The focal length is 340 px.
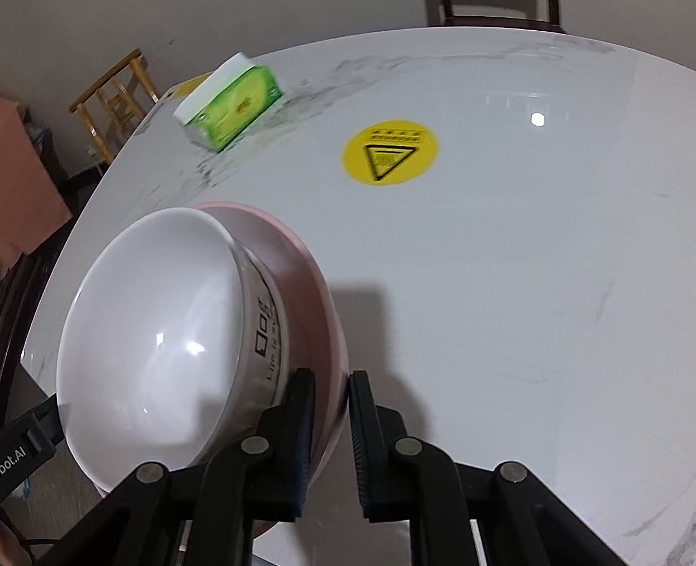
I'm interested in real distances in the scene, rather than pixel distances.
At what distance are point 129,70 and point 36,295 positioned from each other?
1.516 meters

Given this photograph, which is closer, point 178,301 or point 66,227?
point 178,301

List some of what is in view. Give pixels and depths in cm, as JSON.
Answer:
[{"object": "round yellow warning sticker", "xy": [388, 145], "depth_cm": 33.2}, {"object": "white bowl", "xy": [156, 342], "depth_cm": 15.2}, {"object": "white marble table", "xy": [529, 292], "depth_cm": 22.6}]

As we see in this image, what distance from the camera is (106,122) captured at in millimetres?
1277

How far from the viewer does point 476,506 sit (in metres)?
0.063

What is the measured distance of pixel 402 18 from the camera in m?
0.858

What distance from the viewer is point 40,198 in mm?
1411

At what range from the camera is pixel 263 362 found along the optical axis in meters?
0.096

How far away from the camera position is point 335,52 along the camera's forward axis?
0.473 meters

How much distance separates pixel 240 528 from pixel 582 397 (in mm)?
224

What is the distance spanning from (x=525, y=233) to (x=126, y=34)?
1.605 metres

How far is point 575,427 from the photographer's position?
0.575 ft

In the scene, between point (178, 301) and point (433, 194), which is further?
point (433, 194)

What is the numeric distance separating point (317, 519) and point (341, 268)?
196 mm

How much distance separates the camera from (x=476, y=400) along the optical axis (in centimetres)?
20.6

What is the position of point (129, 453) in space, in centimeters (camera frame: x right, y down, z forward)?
(-9.7, 7.6, 11.7)

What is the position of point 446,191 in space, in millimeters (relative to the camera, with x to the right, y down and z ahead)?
(87, -80, 286)

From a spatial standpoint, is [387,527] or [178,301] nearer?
[178,301]
